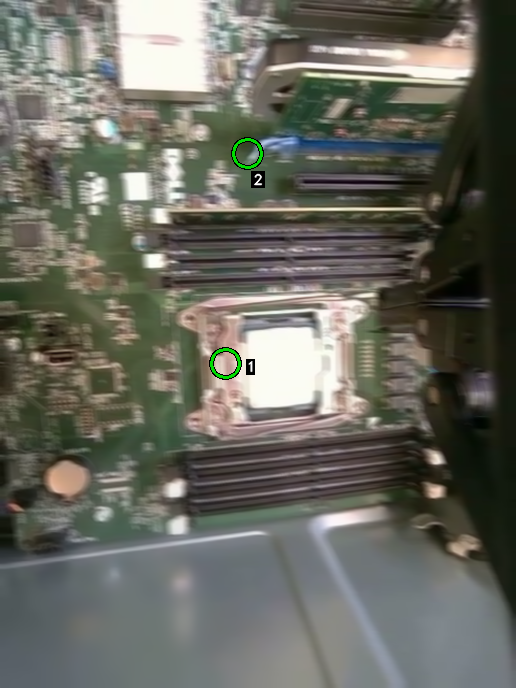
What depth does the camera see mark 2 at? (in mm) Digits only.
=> 216
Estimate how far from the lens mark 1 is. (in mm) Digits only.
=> 220
